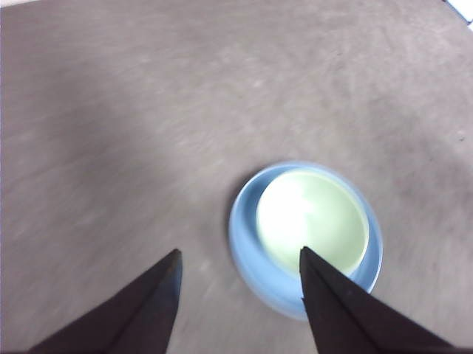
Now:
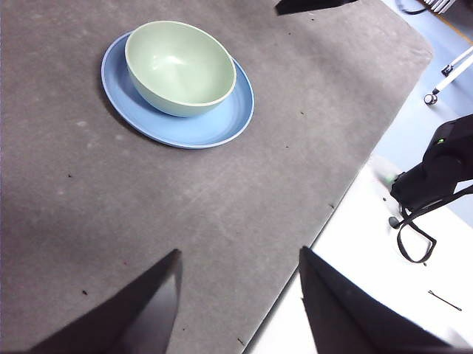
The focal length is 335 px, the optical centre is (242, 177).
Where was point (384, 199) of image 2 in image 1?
out of view
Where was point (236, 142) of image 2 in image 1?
hidden
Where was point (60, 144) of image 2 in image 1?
[181, 291]
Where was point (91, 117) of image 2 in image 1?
[212, 261]
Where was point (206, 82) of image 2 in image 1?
[330, 228]
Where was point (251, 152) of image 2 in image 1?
hidden
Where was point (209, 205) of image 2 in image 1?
out of view
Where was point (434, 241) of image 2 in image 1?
out of view
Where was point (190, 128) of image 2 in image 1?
hidden
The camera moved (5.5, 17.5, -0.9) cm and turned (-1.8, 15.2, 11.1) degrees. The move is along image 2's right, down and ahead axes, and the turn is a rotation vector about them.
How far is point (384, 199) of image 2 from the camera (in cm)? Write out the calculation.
Same point in image 1: out of view, so can't triangulate
Estimated depth ≈ 51.3 cm
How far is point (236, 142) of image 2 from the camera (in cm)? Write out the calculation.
Same point in image 1: hidden, so can't triangulate
Estimated depth ≈ 46.2 cm
